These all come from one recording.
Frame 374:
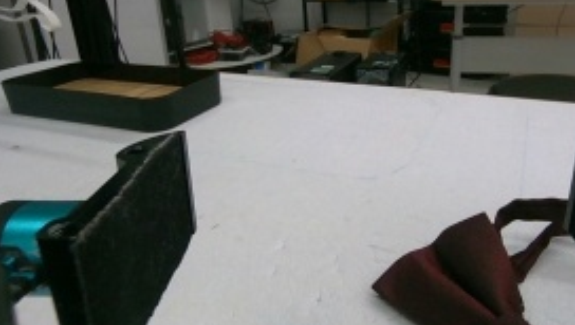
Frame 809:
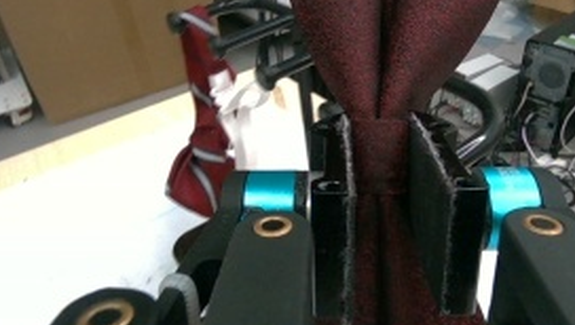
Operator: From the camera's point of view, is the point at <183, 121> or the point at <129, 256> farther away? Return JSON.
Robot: {"estimate": "point at <183, 121>"}
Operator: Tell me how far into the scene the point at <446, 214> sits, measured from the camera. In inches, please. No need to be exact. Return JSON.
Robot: {"estimate_in": 3}
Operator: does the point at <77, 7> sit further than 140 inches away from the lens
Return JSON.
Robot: {"estimate": false}
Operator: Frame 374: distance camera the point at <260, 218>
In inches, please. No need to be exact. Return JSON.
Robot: {"estimate_in": 10}
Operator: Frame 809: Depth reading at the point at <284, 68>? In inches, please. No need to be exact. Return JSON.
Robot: {"estimate_in": 8}
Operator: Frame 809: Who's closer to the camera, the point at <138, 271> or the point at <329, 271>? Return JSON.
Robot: {"estimate": "point at <329, 271>"}
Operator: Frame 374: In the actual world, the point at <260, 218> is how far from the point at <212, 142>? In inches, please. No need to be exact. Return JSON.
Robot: {"estimate_in": 5}
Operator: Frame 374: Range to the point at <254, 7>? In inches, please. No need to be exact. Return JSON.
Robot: {"estimate_in": 137}
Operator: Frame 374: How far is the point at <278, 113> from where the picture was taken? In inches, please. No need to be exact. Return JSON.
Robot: {"estimate_in": 16}
